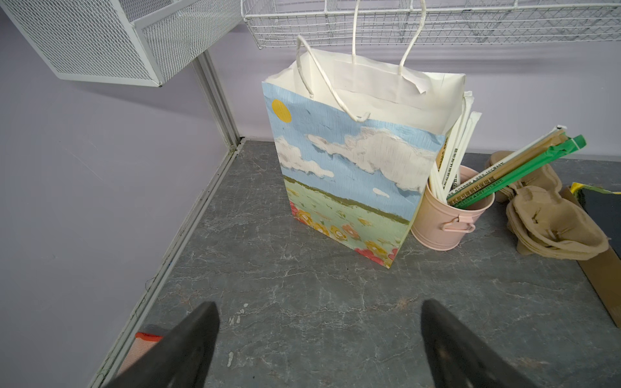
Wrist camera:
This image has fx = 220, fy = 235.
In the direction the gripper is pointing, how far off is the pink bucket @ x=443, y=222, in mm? 222 millimeters
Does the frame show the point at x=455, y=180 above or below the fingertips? above
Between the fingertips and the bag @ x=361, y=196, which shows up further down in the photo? the fingertips
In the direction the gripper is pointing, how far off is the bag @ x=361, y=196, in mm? 193 millimeters
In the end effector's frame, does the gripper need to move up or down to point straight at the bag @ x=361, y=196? down
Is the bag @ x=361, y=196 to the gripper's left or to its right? right
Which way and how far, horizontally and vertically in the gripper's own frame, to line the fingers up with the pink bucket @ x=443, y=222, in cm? right 20.6 centimeters; down 10.8 centimeters
